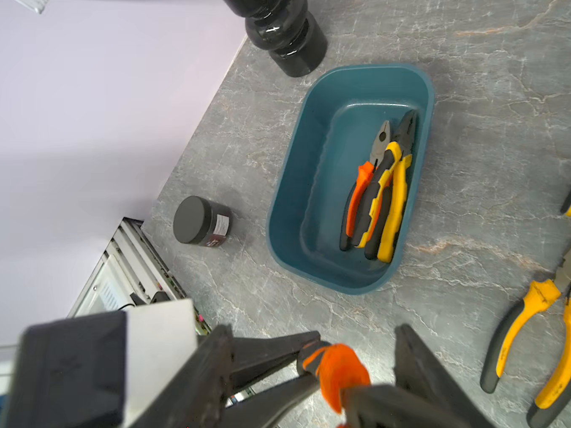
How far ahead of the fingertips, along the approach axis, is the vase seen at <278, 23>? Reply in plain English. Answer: The gripper's remaining advance to be level with the vase seen at <278, 23> is 15.0 inches.
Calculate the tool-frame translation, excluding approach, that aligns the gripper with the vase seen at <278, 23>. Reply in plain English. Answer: In the gripper frame, pointing the fingers straight at the vase seen at <278, 23> calls for a shift of 1.8 inches left and 3.8 inches up.
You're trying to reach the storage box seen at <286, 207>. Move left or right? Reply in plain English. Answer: To line up with the storage box seen at <286, 207>, the gripper must shift left.
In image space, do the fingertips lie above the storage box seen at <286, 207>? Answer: No.
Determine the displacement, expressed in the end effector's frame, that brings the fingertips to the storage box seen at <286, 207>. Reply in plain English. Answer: In the gripper's own frame, the offset from the fingertips to the storage box seen at <286, 207> is 1.2 inches left, 3.9 inches down and 9.8 inches forward.
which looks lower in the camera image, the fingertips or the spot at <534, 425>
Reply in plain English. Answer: In the camera image, the spot at <534, 425> appears lower than the fingertips.
